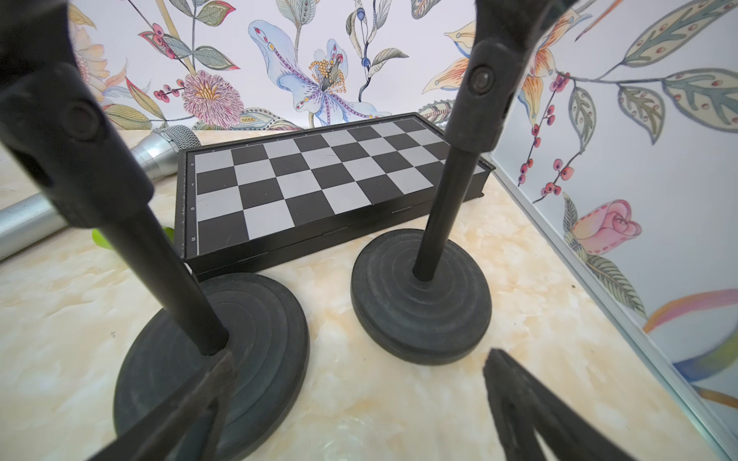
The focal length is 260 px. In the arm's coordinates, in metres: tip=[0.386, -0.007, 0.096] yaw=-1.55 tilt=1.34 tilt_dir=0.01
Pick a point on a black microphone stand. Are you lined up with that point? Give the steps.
Black microphone stand: at (255, 319)
Where the gripper would land if it went straight down: (353, 441)
Error right in the picture ≈ -0.071 m
Error up in the picture ≈ 0.055 m
Picture right, in the arm's axes = (cos(yaw), sin(yaw)) = (cos(-1.55), sin(-1.55)) = (0.021, -1.000)
Picture up, in the arm's axes = (-sin(yaw), cos(yaw)) = (1.000, 0.021)
Move = error right · picture right + error up · picture up = -0.071 · (0.021, -1.000) + 0.055 · (1.000, 0.021) = (0.054, 0.072) m
Goal = tip + move = (0.386, -0.007) + (0.054, 0.072) = (0.440, 0.065) m
Distance to move = √(0.054² + 0.072²) = 0.090 m
Lined up (within 0.02 m)? 0.090 ≥ 0.02, so no
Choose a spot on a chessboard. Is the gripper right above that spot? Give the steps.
Chessboard: at (319, 179)
Where the gripper would land if it went straight down: (353, 441)
Error right in the picture ≈ -0.042 m
Error up in the picture ≈ 0.193 m
Picture right, in the arm's axes = (cos(yaw), sin(yaw)) = (cos(-1.55), sin(-1.55)) = (0.021, -1.000)
Picture up, in the arm's axes = (-sin(yaw), cos(yaw)) = (1.000, 0.021)
Move = error right · picture right + error up · picture up = -0.042 · (0.021, -1.000) + 0.193 · (1.000, 0.021) = (0.192, 0.046) m
Goal = tip + move = (0.386, -0.007) + (0.192, 0.046) = (0.578, 0.039) m
Distance to move = √(0.192² + 0.046²) = 0.197 m
Lined up (within 0.02 m)? 0.197 ≥ 0.02, so no
